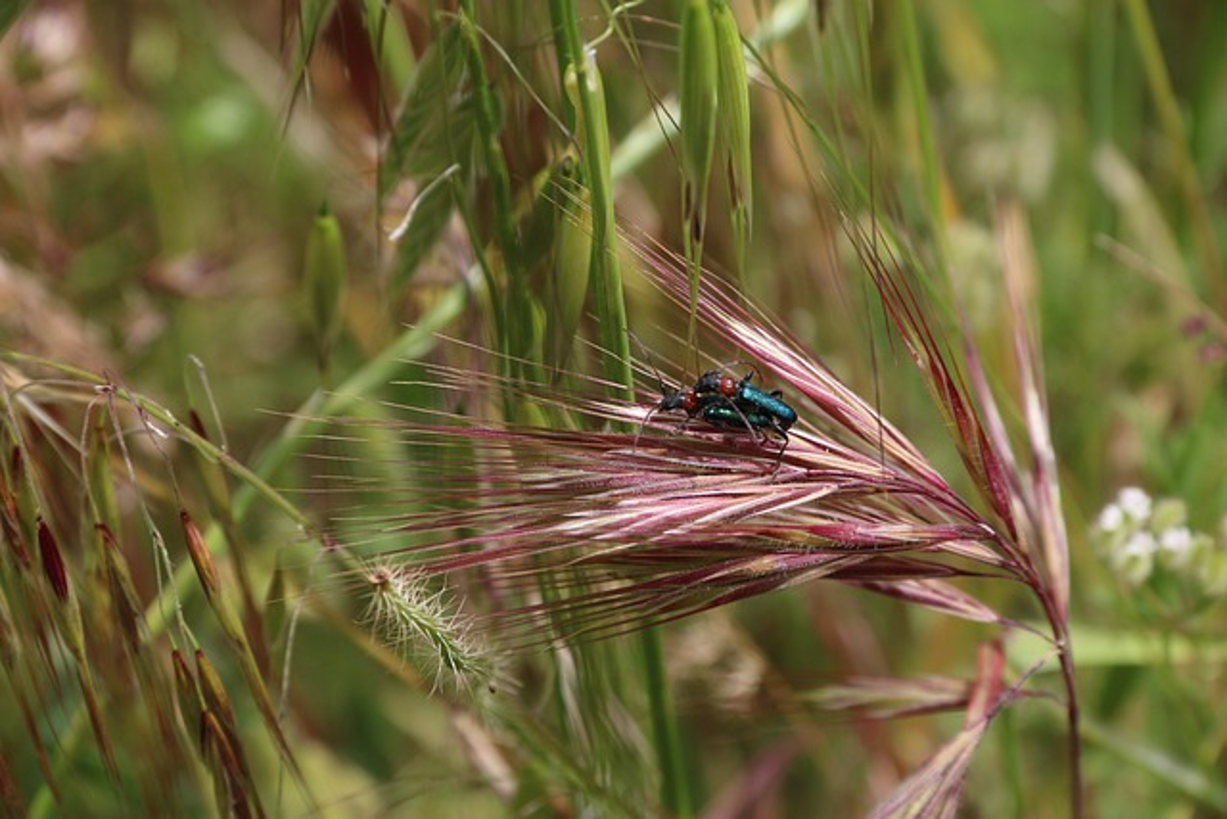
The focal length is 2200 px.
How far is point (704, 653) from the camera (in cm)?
24.0
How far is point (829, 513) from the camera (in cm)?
16.6
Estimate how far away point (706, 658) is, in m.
0.239
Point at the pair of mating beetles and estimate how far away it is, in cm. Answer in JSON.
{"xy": [731, 405], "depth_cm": 16.6}
